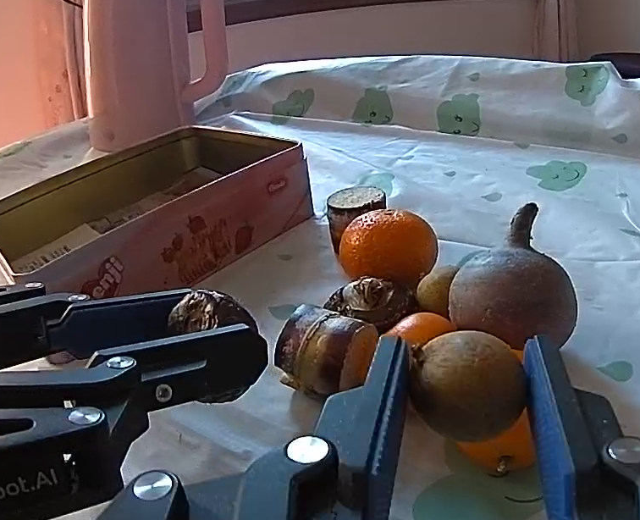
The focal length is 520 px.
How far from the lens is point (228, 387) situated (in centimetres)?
14.7

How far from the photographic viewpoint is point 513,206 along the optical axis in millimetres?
315

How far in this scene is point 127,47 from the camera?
52.0cm

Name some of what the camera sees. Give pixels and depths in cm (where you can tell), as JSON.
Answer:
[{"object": "small orange", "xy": [499, 450]}, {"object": "brown fruit", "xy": [466, 384], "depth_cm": 10.2}]

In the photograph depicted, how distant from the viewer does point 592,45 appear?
7.191ft

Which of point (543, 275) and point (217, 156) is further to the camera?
point (217, 156)

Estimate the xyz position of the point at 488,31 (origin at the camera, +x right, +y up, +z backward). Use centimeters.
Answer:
(68.6, 97.8, -198.2)

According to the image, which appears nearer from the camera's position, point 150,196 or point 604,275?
point 604,275

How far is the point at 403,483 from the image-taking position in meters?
0.153

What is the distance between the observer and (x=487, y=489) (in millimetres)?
144

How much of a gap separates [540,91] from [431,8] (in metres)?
1.545

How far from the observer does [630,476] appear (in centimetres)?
6.1

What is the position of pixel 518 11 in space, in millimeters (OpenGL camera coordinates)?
(860, 1140, -2050)

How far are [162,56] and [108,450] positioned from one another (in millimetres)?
531

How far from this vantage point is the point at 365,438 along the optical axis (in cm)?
8.3

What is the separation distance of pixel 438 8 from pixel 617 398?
6.286ft

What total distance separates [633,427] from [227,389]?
13.4 centimetres

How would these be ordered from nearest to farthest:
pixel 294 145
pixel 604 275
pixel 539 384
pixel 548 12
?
pixel 539 384 → pixel 604 275 → pixel 294 145 → pixel 548 12
